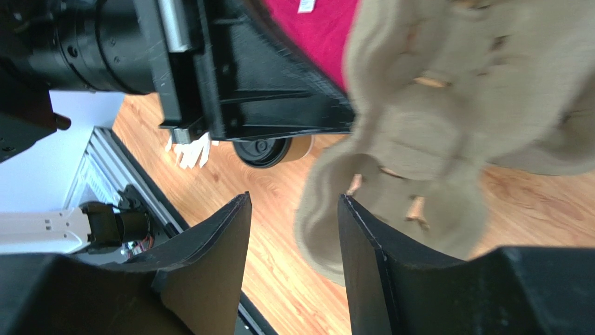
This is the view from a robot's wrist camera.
> What is the distance between the camera and pixel (x=308, y=157)? Use metres. Number only.
0.443
> What is the distance between the camera and pixel (x=326, y=284)? Use metres. Number only.
0.425
> What is the distance between the camera and pixel (x=264, y=40)? Use metres. Number only.
0.146
> What is the distance between the camera and pixel (x=562, y=260)? Use metres. Number only.
0.033
> What is the distance between the camera and pixel (x=492, y=261)? Use metres. Number only.
0.036
